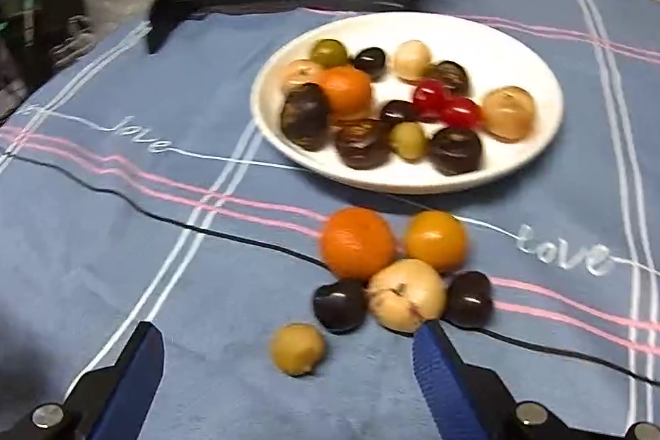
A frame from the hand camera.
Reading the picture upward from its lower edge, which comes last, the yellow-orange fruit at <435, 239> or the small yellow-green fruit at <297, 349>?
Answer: The yellow-orange fruit.
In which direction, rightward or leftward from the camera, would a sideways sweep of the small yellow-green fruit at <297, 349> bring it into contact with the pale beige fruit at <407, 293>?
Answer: Rightward.
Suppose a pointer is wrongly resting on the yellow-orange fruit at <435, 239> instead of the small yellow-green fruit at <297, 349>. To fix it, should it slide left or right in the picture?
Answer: Left.
